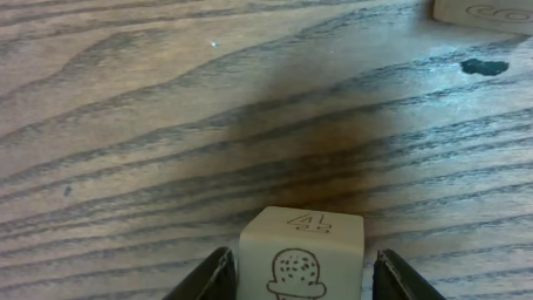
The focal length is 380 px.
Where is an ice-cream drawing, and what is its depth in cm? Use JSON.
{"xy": [296, 287], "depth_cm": 8.8}
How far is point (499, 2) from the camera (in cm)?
9.0
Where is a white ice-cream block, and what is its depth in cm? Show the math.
Location: (301, 244)
Opposite edges: (239, 273), (361, 278)
Apparent span = √((361 - 239)² + (278 - 273)²) = 122 px
Actual span ≈ 2.8 cm
Distance from the camera = focal length × actual span / apparent span = 380 × 2.8 / 122 = 8.7 cm
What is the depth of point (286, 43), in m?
0.120
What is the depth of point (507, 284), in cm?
11.1
